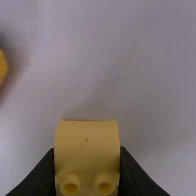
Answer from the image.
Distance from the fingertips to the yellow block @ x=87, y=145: 0.8 in.
